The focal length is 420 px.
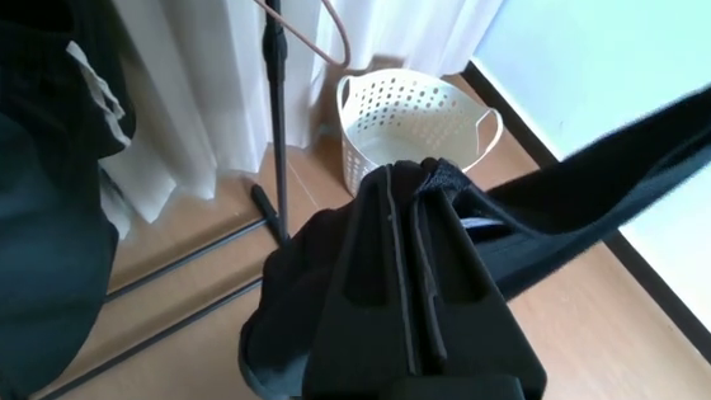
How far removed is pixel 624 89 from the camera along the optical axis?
3.808ft

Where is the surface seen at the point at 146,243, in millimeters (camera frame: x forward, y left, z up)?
(1193, 589, -122)

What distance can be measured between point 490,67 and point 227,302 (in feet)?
4.073

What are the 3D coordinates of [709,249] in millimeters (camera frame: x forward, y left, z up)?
(1138, -993, -140)

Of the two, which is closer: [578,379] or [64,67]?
[64,67]

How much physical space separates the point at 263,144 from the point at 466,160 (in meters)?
0.628

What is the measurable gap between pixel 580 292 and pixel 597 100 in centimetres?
61.6

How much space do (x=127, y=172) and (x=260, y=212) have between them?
1.319 ft

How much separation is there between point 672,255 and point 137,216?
1.600m

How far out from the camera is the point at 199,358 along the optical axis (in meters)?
1.093

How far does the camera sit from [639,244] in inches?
52.04

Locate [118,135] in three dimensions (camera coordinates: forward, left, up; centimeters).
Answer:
(50.9, 28.5, 7.8)

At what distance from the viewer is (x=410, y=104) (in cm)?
134.2

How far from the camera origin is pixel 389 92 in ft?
4.220

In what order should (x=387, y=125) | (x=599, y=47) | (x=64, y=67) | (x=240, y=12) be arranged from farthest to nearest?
(x=387, y=125) > (x=599, y=47) > (x=240, y=12) > (x=64, y=67)

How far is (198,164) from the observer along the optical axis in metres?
1.117

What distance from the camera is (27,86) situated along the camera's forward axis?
339mm

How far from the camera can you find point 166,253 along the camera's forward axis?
3.910ft

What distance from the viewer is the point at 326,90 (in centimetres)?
122.7

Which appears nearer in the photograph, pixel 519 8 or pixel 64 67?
pixel 64 67

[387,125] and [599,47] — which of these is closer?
[599,47]

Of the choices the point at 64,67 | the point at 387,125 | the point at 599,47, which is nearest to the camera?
the point at 64,67

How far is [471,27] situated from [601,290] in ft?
3.252
